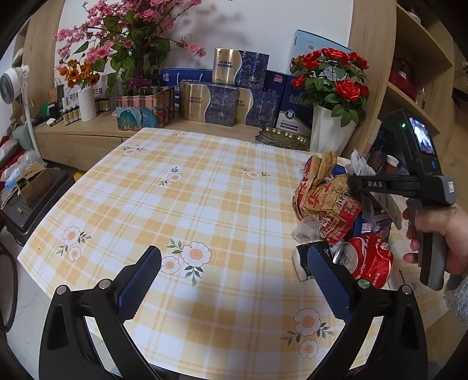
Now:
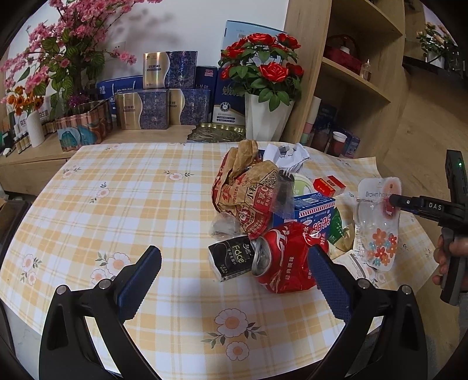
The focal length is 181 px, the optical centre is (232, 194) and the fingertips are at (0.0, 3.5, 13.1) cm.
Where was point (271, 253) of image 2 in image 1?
[358, 258]
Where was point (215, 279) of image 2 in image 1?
[296, 279]
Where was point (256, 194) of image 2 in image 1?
[345, 203]
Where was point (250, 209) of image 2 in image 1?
[334, 216]
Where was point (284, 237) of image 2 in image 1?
[367, 245]
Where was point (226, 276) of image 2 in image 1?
[309, 276]
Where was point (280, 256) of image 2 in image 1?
[362, 262]
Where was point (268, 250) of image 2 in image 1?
[354, 256]
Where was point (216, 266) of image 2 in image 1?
[302, 266]
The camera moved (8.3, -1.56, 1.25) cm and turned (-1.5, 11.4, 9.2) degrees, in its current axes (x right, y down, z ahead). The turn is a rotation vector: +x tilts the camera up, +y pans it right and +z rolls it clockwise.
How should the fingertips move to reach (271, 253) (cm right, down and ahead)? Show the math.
Match in image 1: (358, 258)
Lens distortion: too large to triangulate
Depth ≈ 18.9 cm
Right of the camera ≈ 4.3 cm
Down from the camera ≈ 6.5 cm
Offset = (right, down, depth) - fingertips = (4.3, 6.5, 18.9) - (0.0, 3.5, 13.1) = (4.3, 3.0, 5.8) cm
Between the fingers? no
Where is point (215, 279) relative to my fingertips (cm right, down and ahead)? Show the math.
Match in image 1: (296, 279)
Lens distortion: too large to triangulate
Depth ≈ 22.2 cm
Right of the camera ≈ -2.4 cm
Down from the camera ≈ 11.4 cm
Offset = (right, down, depth) - fingertips = (-2.4, 11.4, 22.2) - (0.0, 3.5, 13.1) = (-2.4, 7.9, 9.1) cm
Between the fingers? no
